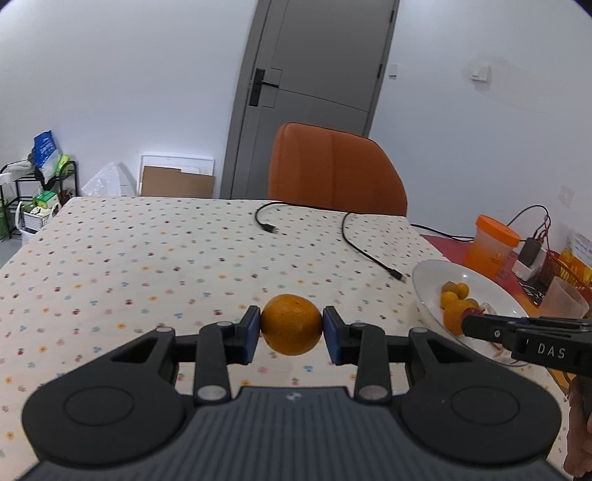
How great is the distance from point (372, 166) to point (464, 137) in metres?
0.595

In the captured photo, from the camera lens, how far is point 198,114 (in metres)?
1.414

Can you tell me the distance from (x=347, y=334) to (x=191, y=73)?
167.2cm

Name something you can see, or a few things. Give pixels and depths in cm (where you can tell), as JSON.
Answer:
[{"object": "plate", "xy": [485, 285], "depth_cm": 34.8}, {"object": "orange chair", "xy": [335, 170], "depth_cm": 71.7}, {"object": "black cable", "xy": [395, 273]}]

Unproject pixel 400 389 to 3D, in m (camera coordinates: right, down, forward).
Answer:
(0.093, 0.124, 0.203)

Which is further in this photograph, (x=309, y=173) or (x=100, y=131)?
(x=100, y=131)

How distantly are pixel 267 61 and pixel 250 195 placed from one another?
0.851 metres

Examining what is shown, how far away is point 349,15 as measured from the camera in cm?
125.4

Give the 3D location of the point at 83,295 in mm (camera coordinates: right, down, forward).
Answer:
(-210, 49, 214)

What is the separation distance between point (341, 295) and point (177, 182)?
1.465 metres

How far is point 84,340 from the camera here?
174 mm

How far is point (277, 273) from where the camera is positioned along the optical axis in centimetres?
32.6

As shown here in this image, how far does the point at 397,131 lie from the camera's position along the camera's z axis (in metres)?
1.413

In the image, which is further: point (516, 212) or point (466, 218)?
point (466, 218)

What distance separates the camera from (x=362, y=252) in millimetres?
408

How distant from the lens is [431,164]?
3.808 feet

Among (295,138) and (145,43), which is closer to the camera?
(295,138)

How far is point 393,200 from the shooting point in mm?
775
